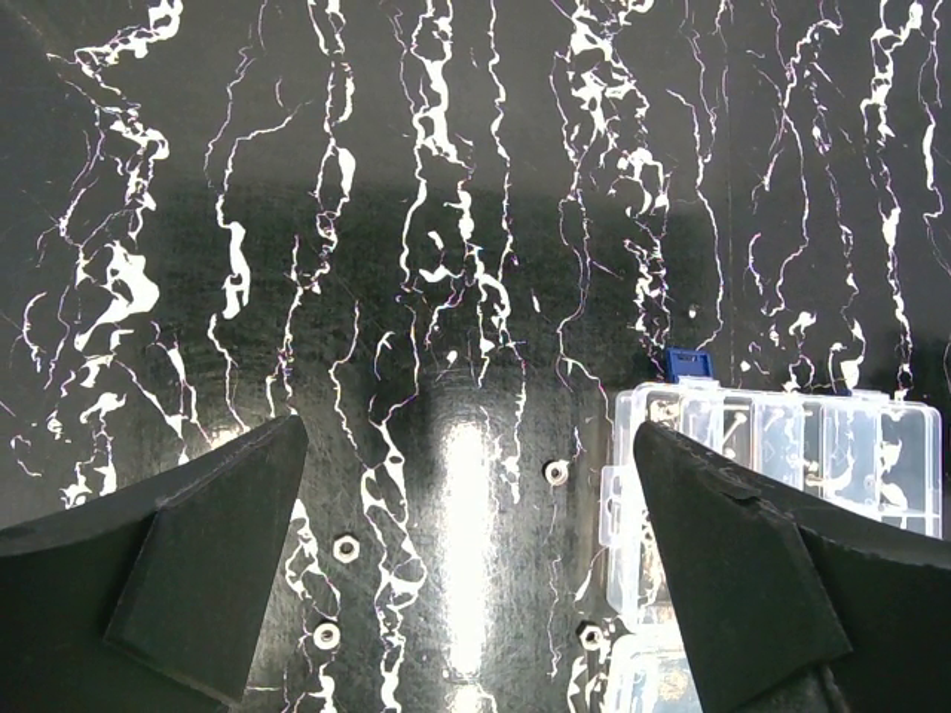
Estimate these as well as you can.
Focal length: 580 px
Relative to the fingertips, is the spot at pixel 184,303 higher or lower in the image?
higher
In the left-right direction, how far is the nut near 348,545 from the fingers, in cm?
left by 6.8 cm
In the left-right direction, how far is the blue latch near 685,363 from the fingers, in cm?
right by 12.4 cm
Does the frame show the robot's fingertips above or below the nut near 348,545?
above
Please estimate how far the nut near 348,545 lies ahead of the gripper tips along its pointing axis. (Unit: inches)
around 1.7 in
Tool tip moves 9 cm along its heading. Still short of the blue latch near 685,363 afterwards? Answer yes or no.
yes
